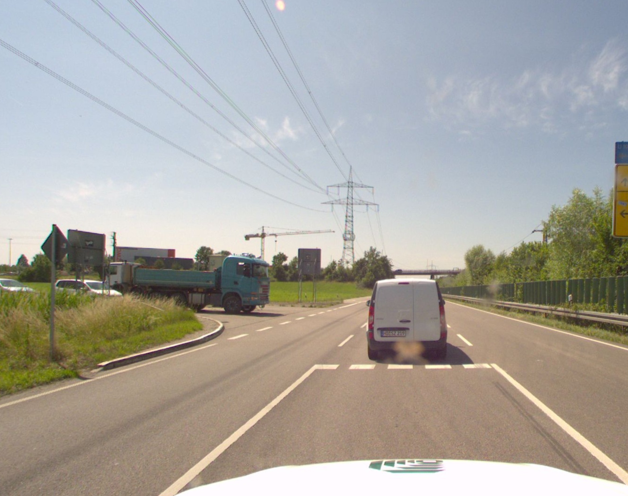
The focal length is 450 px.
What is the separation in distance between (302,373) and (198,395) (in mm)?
1958

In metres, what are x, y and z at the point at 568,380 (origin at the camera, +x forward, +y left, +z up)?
(6.68, -4.17, -2.13)

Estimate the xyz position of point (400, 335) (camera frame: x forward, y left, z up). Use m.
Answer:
(9.22, -1.83, -1.80)

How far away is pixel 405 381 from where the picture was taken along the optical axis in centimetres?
732

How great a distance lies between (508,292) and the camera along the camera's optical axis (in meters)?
28.1

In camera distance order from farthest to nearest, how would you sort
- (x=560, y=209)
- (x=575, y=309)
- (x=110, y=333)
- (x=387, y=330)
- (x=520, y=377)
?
(x=560, y=209), (x=575, y=309), (x=110, y=333), (x=387, y=330), (x=520, y=377)

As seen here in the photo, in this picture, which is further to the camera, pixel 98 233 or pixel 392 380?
pixel 98 233

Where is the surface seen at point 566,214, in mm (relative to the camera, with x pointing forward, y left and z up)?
(23772, -14278, 1907)

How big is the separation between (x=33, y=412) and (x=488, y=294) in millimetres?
34011

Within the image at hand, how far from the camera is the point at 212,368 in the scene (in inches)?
373

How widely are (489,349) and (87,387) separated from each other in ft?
27.3

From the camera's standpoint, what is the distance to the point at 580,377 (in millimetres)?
6818

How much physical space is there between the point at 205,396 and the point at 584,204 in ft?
76.0

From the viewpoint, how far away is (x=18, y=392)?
25.7ft

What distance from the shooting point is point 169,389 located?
7.61 m

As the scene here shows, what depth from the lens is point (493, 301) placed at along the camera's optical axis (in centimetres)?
3182

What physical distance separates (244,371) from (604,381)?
21.0ft

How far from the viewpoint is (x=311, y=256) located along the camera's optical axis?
153 feet

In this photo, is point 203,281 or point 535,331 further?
point 203,281

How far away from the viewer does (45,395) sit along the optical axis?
7.69m

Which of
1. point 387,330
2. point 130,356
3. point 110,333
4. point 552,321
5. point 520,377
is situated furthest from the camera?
point 552,321

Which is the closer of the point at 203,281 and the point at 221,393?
the point at 221,393

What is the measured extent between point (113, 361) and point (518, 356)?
8495 mm
